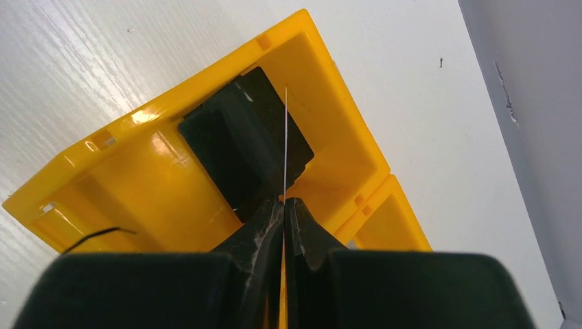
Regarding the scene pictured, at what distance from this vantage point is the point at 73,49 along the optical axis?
0.175 meters

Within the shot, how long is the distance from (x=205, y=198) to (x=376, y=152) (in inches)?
4.89

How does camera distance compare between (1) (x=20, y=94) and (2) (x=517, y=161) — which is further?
(2) (x=517, y=161)

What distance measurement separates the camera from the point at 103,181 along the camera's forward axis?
184 millimetres

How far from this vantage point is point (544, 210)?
1.579 feet

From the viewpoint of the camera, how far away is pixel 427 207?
347 mm

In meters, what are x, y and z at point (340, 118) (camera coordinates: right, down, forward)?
(0.032, -0.028, 0.187)

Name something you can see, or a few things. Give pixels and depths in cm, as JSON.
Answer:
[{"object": "orange tray", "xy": [158, 178], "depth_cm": 19.9}]

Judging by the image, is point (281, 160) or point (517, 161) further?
point (517, 161)

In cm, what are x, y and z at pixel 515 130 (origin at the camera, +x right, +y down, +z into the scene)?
(33.9, -4.9, 43.8)

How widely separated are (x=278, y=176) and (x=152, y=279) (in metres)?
0.188

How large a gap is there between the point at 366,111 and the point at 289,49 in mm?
143

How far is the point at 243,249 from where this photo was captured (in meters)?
0.076

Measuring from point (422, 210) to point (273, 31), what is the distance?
28.0 cm

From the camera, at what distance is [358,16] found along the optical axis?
0.282 metres

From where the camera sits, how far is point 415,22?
1.057 feet

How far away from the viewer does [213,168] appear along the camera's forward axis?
0.680ft

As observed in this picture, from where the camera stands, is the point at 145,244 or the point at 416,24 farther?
the point at 416,24
